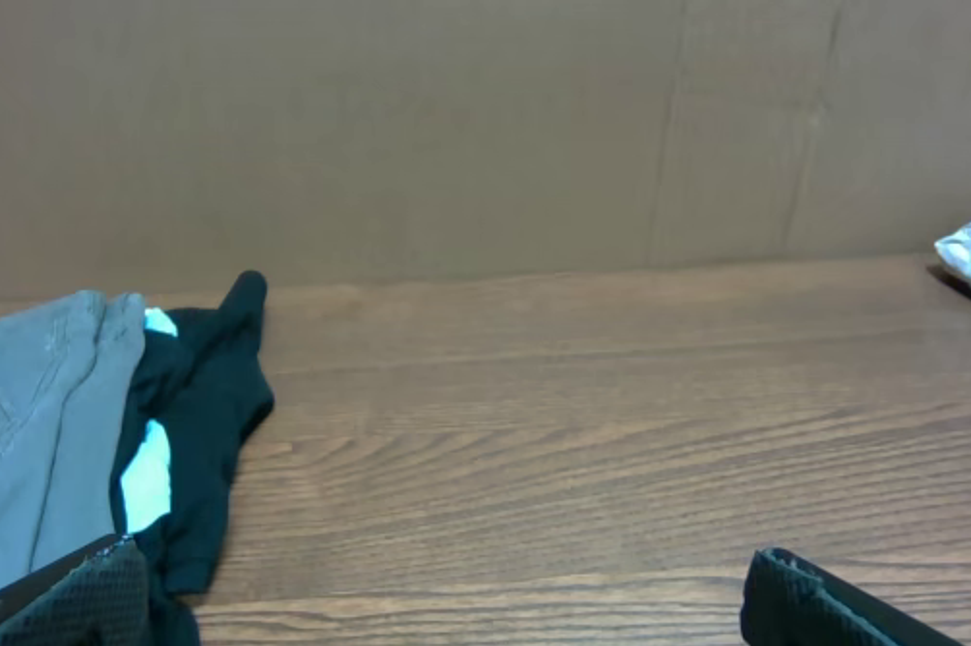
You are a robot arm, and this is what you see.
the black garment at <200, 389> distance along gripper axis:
28 cm
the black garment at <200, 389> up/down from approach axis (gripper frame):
down: 13 cm
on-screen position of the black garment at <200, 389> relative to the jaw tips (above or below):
above
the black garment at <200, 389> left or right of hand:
left
